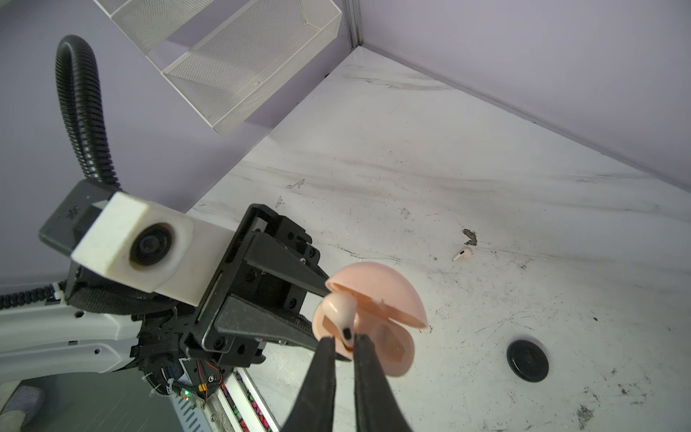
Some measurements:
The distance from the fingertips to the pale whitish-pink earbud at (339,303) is 18 mm.
